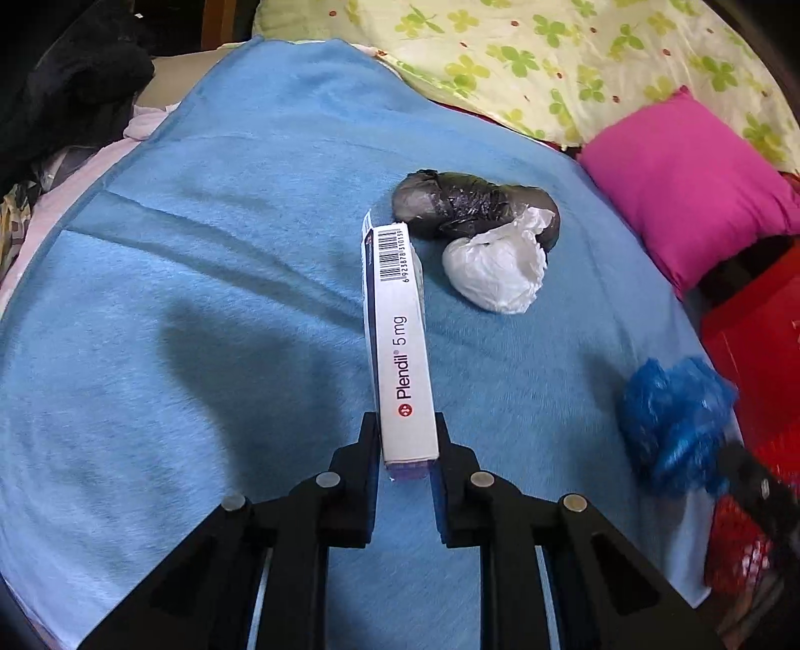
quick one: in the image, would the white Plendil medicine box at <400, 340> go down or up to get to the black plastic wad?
Up.
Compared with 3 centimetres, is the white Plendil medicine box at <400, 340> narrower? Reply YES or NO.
YES.
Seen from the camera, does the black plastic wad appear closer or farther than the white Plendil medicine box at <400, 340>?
Farther.
